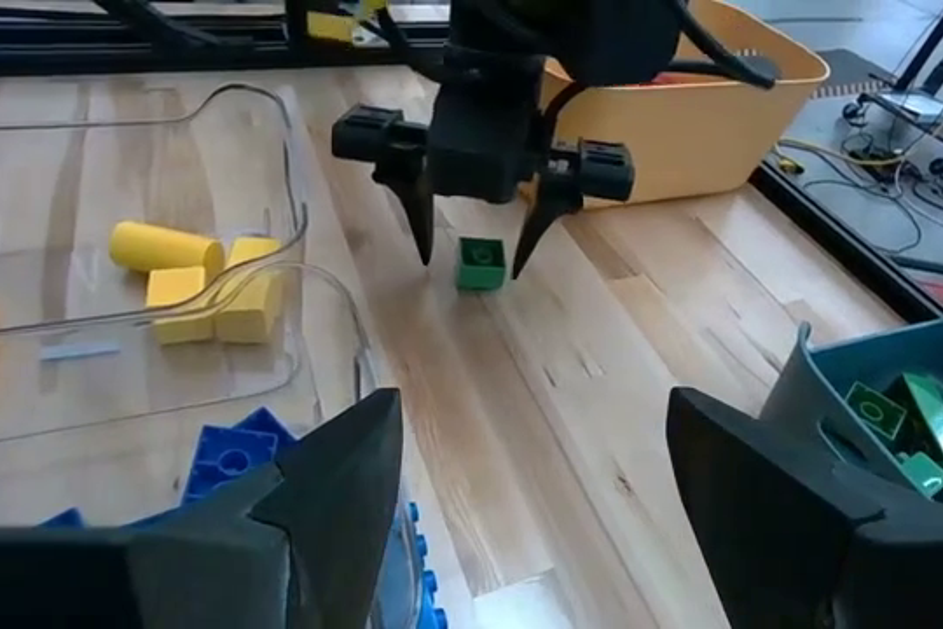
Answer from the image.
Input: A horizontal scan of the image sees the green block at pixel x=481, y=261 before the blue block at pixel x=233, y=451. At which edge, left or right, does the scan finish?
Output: left
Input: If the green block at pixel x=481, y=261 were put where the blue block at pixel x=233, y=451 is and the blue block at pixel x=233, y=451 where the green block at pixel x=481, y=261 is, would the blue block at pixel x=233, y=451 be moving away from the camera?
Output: yes
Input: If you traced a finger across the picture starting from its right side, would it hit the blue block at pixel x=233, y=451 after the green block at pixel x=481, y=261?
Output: yes
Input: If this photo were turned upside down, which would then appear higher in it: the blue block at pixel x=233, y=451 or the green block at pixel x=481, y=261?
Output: the blue block
